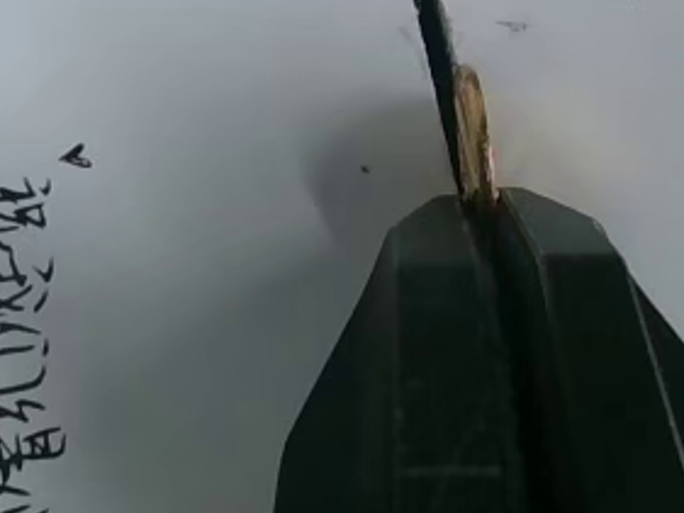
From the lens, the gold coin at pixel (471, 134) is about 10.1 cm away.
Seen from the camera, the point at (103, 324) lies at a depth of 10.6 cm.
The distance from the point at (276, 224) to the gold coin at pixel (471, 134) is 2.5 cm.
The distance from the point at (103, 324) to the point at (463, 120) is 4.4 cm.
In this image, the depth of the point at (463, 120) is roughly 10.3 cm.
